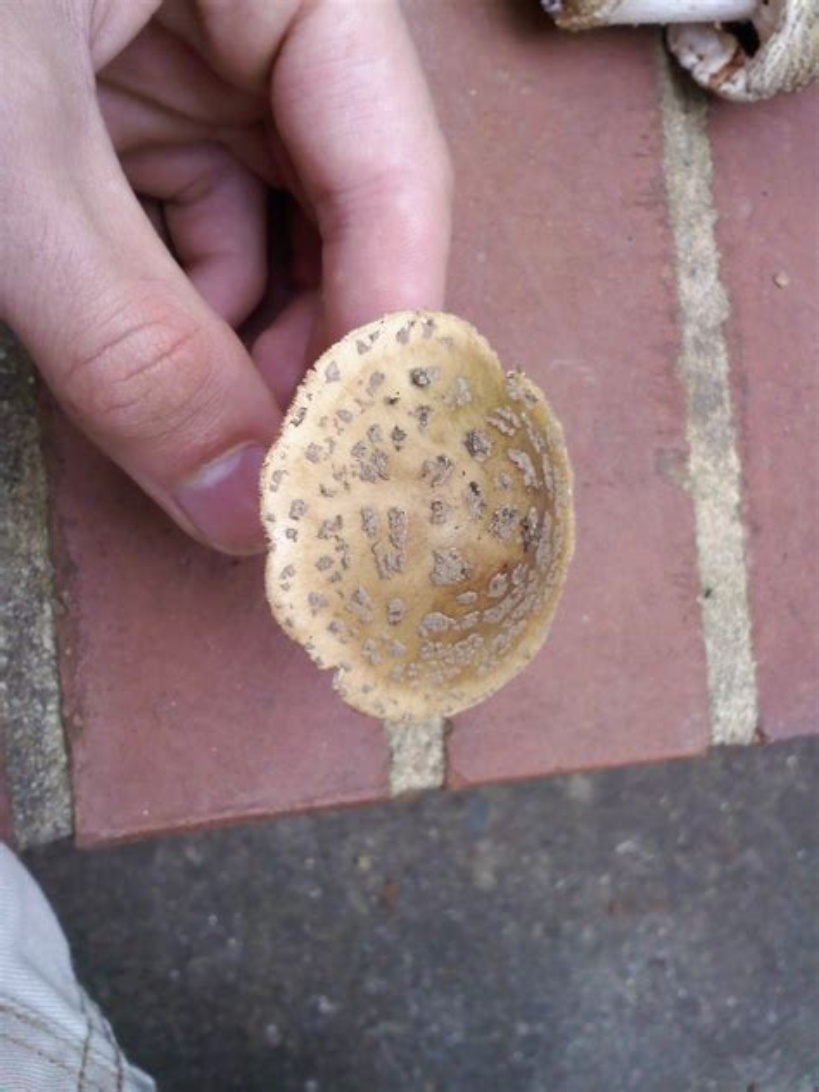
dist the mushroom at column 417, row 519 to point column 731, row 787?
130 millimetres or so.

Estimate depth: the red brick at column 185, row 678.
The red brick at column 185, row 678 sits about 330 millimetres away.

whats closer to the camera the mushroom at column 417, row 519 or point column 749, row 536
the mushroom at column 417, row 519

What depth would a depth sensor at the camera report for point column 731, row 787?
Point column 731, row 787 sits about 372 millimetres away.

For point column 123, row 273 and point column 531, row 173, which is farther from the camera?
It would be point column 531, row 173.

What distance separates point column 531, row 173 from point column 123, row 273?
Looks like 109 millimetres.

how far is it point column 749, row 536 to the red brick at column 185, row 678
My estimate is 114 millimetres.

